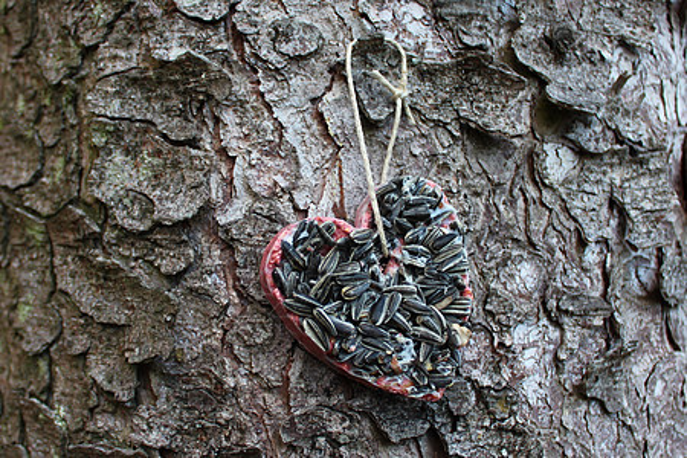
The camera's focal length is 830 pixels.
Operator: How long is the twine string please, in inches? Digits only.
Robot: 3.5
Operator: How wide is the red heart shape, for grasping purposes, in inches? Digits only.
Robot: 3.2
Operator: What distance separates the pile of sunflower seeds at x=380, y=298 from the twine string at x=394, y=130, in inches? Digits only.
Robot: 2.8
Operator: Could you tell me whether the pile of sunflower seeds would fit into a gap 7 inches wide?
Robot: yes
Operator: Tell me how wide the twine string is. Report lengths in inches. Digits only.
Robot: 0.9
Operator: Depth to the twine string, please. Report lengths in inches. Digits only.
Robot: 13.4
